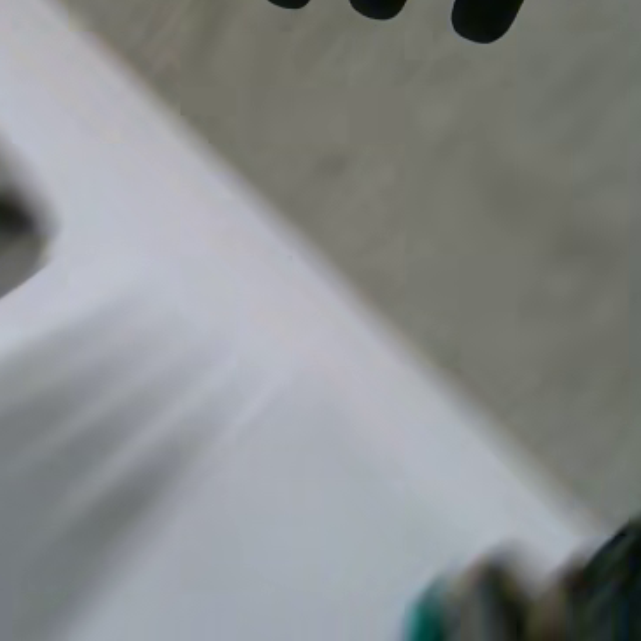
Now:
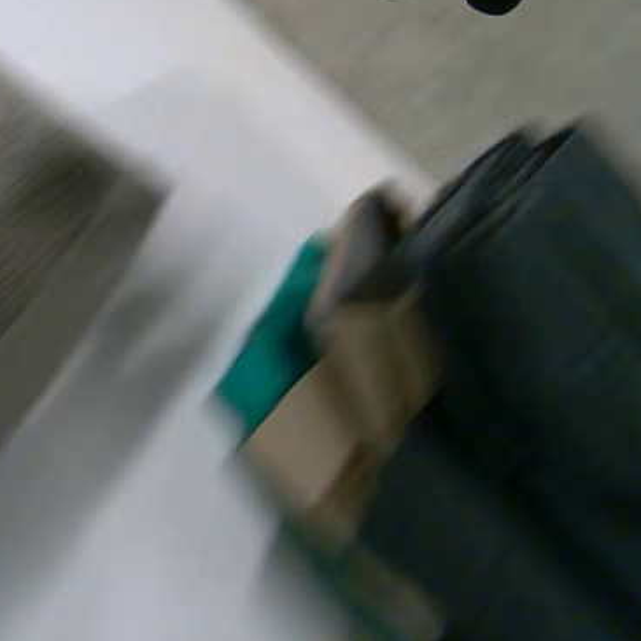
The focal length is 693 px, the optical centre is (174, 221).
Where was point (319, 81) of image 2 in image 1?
[446, 330]
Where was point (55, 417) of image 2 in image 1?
out of view
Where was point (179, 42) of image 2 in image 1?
[307, 302]
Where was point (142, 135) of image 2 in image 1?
[282, 437]
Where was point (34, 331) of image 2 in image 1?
out of view
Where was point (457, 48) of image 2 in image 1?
[595, 308]
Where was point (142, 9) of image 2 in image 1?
[271, 269]
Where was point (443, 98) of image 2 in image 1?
[582, 358]
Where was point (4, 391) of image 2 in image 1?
out of view
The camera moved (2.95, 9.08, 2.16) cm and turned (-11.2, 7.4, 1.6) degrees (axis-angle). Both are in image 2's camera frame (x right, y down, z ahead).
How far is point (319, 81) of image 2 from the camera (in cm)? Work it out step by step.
In image 1: (446, 330)
Lens distortion: small
Without the rotation = (446, 330) rotated by (11.2, -7.4, -1.6) degrees = (346, 186)
Parallax in y = 186 - 81 = 105 px
Pixels from centre = 186 - 221 = -35 px
Depth = (focal length * move down - pixels from centre * move ahead) / parallax = (693 * 9.08 - (-35) * 2.16) / 105 = (6292.44 - (-75.6)) / 105 = 6368.04 / 105 = 60.6 cm
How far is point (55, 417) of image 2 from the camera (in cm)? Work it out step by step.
In image 1: out of view, so can't triangulate
Estimated depth: about 22.6 cm
